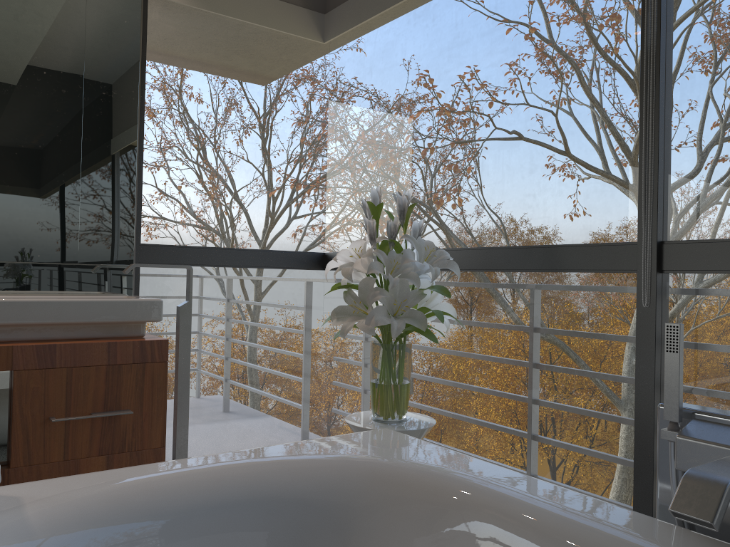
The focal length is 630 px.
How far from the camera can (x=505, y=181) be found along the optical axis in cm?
443

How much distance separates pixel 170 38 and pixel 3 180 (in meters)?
6.70

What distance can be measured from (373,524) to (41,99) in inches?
82.5

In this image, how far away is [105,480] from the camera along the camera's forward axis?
1363mm

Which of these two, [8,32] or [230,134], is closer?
[8,32]

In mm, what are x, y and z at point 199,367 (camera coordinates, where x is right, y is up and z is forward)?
(-2256, -1362, 8605)

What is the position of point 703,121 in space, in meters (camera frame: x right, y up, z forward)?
(7.39, 3.19, 13.80)

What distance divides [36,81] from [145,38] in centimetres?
52

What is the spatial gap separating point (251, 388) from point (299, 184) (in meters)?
7.17

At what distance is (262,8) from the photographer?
310 cm

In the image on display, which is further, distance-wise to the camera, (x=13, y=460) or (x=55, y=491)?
(x=13, y=460)

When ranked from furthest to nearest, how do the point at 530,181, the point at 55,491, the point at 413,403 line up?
1. the point at 413,403
2. the point at 530,181
3. the point at 55,491

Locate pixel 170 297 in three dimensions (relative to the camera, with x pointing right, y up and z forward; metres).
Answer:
(-2.61, -0.40, 8.46)

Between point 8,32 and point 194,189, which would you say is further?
point 194,189

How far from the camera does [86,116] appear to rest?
2627 millimetres

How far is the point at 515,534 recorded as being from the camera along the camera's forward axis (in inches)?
49.6

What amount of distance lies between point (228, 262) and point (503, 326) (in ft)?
12.1

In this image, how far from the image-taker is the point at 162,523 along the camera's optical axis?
4.34ft

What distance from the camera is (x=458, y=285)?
21.8 feet

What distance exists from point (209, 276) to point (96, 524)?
7691mm

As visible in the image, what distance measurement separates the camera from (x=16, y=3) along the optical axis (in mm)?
2458

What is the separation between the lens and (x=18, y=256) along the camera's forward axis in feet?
8.09

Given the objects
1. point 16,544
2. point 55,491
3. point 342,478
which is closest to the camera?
point 16,544
